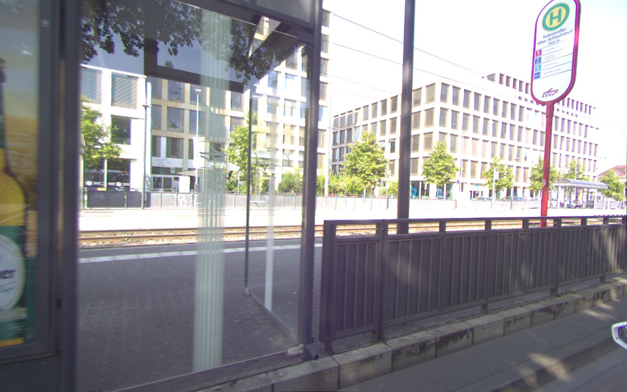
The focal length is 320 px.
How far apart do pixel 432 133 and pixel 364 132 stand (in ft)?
65.8

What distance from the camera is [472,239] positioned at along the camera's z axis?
7.68 metres

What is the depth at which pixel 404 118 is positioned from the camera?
2.89 metres

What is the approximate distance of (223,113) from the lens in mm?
1955

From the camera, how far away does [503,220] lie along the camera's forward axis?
20075 millimetres

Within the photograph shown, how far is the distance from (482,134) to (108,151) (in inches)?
2503

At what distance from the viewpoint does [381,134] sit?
61.0 meters

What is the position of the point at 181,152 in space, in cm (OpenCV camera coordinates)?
(-1764, -576, 4225)

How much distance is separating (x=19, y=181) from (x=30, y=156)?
12cm

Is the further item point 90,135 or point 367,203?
point 367,203

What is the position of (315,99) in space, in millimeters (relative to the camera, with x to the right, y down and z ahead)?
(-4, -648, 2185)

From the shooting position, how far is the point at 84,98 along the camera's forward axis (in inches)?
62.0

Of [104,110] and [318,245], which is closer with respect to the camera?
[104,110]

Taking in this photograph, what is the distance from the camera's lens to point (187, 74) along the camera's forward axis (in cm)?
185

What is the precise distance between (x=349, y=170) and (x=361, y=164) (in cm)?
151

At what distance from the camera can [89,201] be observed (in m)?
1.48

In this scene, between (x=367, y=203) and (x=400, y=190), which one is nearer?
(x=400, y=190)

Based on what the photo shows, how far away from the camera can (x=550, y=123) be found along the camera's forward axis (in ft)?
223

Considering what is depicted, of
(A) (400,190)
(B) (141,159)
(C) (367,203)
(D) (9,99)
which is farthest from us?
(B) (141,159)

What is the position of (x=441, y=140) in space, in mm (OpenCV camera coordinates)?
(16334, -7248, 41747)

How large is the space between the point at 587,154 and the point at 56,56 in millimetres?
101702

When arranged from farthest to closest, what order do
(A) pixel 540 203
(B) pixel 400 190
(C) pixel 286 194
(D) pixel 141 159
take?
(A) pixel 540 203 > (D) pixel 141 159 > (C) pixel 286 194 > (B) pixel 400 190

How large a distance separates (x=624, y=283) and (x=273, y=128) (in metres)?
5.87
